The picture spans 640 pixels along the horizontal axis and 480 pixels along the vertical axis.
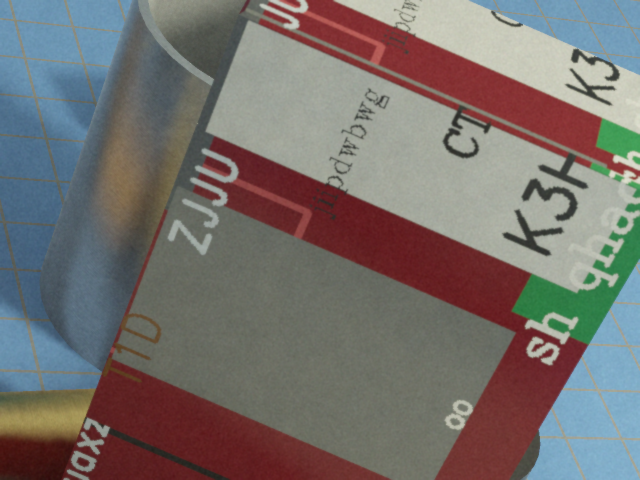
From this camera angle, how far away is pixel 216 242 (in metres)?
0.410

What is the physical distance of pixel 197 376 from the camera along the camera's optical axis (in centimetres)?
43.2

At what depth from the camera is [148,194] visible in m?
0.533

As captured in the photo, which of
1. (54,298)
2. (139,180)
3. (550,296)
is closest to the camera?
(550,296)

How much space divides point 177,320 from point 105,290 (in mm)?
136

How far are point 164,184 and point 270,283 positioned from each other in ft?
0.403

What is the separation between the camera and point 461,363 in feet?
1.356

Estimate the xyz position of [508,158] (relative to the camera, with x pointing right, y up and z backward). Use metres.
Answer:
(0.036, 0.016, -0.382)

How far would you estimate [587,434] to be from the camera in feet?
2.043

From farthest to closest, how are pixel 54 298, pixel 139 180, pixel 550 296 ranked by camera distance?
pixel 54 298 > pixel 139 180 > pixel 550 296

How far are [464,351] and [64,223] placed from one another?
19.1 cm

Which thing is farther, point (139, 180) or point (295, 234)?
point (139, 180)

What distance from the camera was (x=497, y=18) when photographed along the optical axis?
407 mm

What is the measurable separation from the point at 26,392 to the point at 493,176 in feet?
0.601

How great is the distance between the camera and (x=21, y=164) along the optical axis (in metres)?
0.628

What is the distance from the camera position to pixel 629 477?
2.015ft

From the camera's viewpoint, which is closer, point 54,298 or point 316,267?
point 316,267

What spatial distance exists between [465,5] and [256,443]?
0.107 meters

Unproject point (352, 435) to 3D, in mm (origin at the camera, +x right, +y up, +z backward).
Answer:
(7, -42, -431)

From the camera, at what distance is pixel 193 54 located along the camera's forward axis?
1.908ft

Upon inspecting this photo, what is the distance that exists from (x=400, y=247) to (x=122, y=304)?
172mm

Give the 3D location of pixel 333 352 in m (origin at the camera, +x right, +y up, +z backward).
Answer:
(0.003, -0.024, -0.419)
